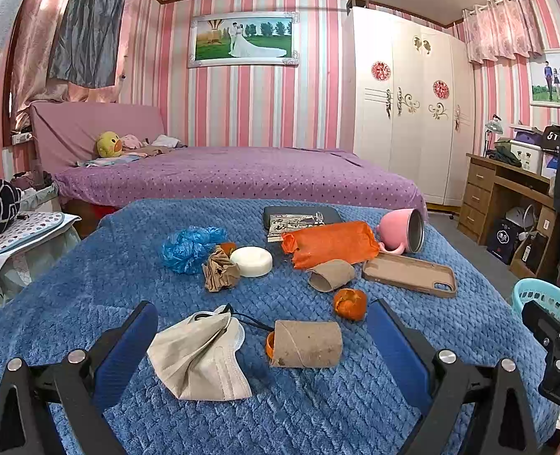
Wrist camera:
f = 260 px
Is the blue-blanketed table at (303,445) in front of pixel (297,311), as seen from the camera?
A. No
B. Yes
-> B
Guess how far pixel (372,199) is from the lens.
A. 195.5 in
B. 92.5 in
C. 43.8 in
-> C
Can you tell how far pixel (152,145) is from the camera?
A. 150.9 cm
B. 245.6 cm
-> B
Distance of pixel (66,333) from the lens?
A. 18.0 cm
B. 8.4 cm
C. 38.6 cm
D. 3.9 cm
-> A
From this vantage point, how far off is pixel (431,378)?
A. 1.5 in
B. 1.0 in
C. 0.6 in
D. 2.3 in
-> D
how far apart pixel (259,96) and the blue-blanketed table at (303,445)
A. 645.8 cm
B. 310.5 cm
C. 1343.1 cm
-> B
